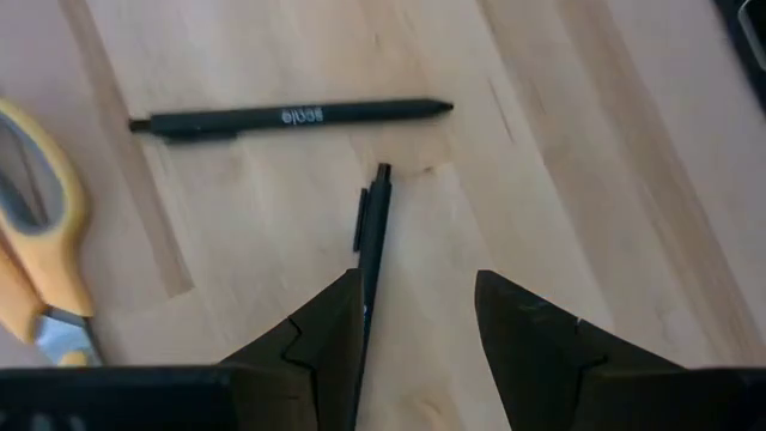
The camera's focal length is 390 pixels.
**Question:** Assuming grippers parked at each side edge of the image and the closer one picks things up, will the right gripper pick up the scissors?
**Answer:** no

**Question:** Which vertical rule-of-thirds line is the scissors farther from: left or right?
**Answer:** right

